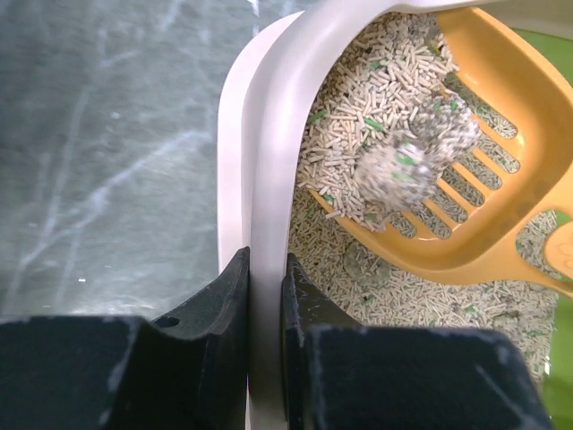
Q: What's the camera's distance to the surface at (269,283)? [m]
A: 0.114 m
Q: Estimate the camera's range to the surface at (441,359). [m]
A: 0.032 m
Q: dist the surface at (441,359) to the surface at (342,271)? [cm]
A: 22.2 cm
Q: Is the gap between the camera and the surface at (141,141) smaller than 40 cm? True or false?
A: true
